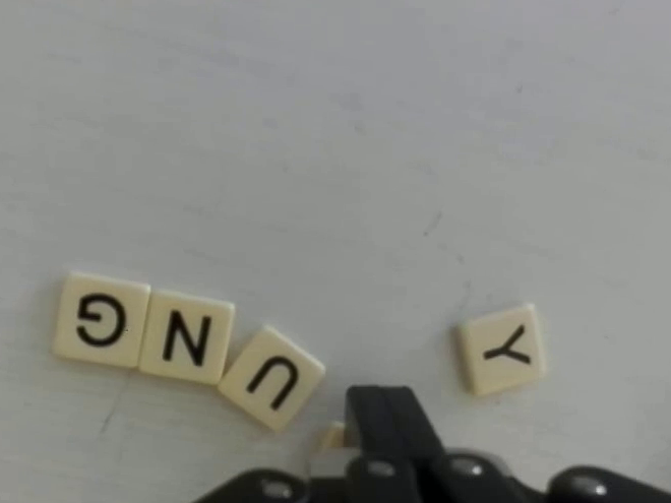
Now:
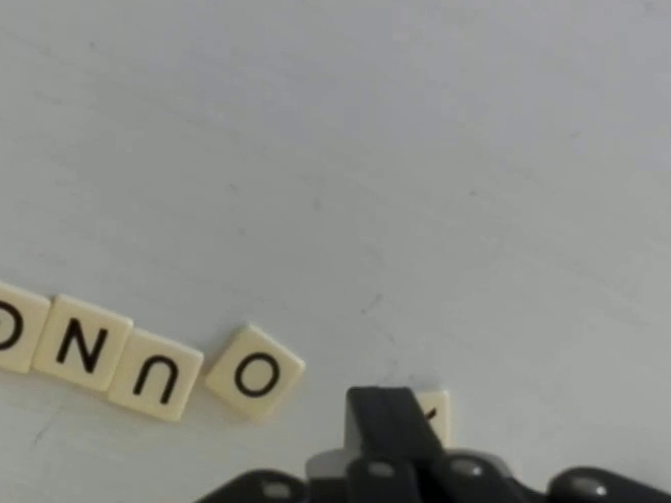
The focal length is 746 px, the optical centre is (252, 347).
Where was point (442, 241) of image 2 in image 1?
[498, 146]
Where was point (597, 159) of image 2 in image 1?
[645, 33]
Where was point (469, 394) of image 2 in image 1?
[551, 310]
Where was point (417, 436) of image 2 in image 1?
on the gripper
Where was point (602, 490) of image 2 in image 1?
on the gripper
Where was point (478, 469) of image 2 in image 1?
on the gripper
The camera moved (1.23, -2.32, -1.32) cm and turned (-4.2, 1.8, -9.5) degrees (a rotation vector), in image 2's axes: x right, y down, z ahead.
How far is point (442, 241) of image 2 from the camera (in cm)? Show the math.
Match in image 1: (498, 146)
Lens distortion: small
With the camera's turn undone = (498, 146) rotated by (4.2, -1.8, 9.5) degrees = (512, 131)
Disparity in y = 131 - 241 = -110 px
Pixels from centre = 131 - 347 = -216 px
Depth = (focal length * move down - pixels from centre * move ahead) / disparity = (746 * (-2.32) - (-216) * (-1.32)) / (-110) = (-1730.72 - 285.12) / (-110) = -2015.84 / (-110) = 18.3 cm
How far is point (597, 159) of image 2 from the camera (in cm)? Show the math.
Match in image 1: (645, 33)
Lens distortion: small
With the camera's turn undone = (645, 33) rotated by (4.2, -1.8, 9.5) degrees = (678, 42)
Disparity in y = 42 - 159 = -117 px
Pixels from centre = 42 - 347 = -305 px
Depth = (focal length * move down - pixels from centre * move ahead) / disparity = (746 * (-2.32) - (-305) * (-1.32)) / (-117) = (-1730.72 - 402.6) / (-117) = -2133.32 / (-117) = 18.2 cm
